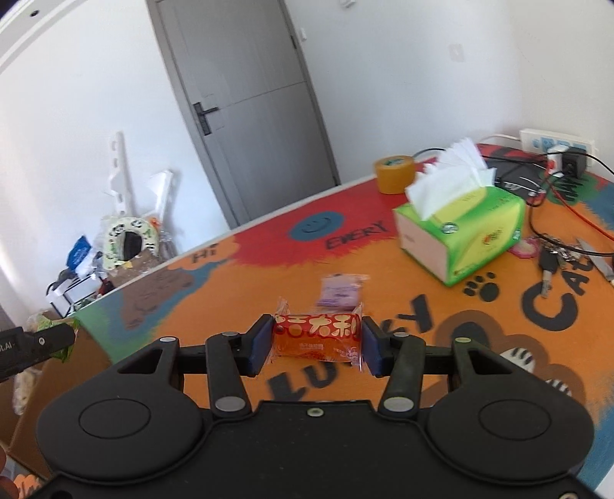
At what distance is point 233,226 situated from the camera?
6.462ft

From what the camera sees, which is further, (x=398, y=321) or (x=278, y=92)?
(x=278, y=92)

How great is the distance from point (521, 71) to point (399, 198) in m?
0.460

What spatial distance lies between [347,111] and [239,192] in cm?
90.1

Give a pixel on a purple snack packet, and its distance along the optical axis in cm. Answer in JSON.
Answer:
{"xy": [342, 294], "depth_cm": 28.1}

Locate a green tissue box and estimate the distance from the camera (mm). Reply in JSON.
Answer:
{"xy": [464, 234], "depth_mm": 245}

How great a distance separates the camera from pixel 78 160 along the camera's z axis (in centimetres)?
137.2

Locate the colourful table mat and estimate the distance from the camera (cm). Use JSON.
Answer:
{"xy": [403, 292], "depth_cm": 29.1}

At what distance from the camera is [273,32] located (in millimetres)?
1471

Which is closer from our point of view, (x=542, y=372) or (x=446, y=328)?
(x=542, y=372)

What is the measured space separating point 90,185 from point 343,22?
1.834m

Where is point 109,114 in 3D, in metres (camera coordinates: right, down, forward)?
(-1.337, -0.893, 1.342)

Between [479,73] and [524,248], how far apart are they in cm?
57.1

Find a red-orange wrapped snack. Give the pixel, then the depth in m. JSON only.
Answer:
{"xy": [317, 334], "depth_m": 0.126}

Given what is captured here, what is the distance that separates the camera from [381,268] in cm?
33.4

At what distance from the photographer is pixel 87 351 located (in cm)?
24.7

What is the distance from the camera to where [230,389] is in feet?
0.205

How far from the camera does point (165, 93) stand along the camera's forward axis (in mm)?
1432

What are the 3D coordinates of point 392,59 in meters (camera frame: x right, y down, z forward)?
(0.282, -0.713, 0.860)

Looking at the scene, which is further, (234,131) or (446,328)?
(234,131)

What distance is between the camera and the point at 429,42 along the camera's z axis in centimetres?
64.8

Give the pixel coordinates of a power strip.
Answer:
(555, 141)
